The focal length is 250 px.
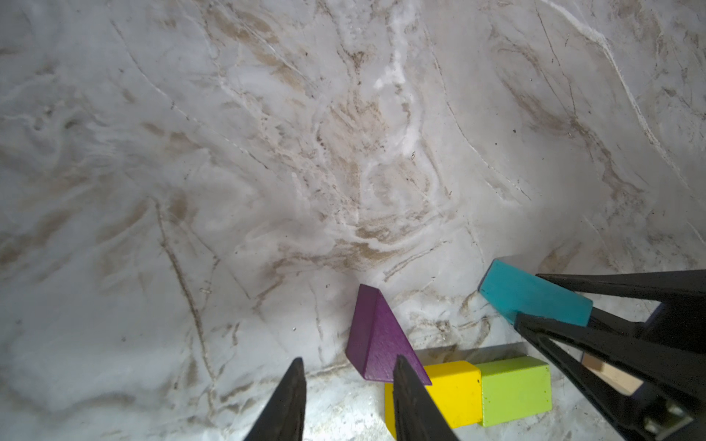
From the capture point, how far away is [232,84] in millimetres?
140

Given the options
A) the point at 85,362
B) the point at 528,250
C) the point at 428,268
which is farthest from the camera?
the point at 528,250

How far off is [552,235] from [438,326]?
0.415 ft

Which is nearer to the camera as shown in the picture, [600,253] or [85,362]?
[85,362]

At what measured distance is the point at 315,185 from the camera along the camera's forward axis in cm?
15.0

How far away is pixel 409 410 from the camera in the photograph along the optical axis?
7.0 centimetres

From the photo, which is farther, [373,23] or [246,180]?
[373,23]

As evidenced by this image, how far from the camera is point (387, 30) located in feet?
0.57

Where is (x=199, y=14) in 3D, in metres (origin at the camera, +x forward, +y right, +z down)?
(0.138, -0.083, -0.111)

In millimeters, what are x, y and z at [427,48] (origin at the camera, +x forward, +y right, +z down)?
(182, 56, -123)

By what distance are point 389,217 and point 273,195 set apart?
74 millimetres

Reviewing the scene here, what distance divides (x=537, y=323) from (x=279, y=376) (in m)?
0.15

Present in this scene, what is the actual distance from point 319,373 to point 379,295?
5.8cm

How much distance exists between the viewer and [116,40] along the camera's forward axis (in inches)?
4.95

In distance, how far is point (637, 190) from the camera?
0.24 m

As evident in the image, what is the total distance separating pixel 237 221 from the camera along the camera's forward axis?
136mm

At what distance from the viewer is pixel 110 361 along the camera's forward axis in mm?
115

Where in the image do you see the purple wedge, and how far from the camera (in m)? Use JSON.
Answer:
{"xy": [377, 340], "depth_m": 0.123}
